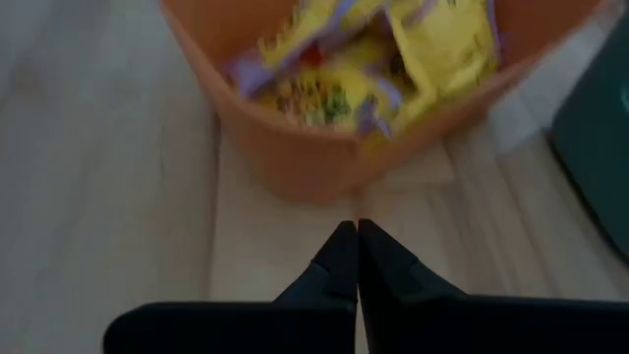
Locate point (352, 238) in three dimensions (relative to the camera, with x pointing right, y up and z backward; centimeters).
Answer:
(1.0, -1.6, -8.9)

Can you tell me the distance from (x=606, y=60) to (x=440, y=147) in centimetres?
8.8

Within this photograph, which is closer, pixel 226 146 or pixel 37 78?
pixel 226 146

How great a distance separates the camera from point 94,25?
244 millimetres

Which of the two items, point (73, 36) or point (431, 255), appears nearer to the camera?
point (431, 255)

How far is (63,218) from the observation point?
0.16 m

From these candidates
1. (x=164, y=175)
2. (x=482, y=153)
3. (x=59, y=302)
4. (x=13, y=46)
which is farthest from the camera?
(x=13, y=46)

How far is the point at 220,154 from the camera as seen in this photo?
0.19 metres

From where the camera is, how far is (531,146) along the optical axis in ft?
0.67

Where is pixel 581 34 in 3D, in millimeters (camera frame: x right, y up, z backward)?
(229, 125, -274)

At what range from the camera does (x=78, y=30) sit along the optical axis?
0.24 metres

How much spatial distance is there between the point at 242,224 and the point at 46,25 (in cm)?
23.1

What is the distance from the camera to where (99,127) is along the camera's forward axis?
191 mm

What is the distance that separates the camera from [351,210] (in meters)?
0.17

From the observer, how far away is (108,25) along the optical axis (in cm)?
24.5

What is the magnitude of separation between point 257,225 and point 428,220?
9.0 cm

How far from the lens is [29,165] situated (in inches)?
6.88

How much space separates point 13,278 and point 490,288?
0.22 m

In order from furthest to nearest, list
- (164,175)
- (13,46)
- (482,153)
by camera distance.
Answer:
(13,46), (482,153), (164,175)

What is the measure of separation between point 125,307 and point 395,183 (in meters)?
0.15

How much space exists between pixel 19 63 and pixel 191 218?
0.588ft

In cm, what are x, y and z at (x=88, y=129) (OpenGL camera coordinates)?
(-13.7, 3.0, -19.0)

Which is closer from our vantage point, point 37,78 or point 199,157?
point 199,157
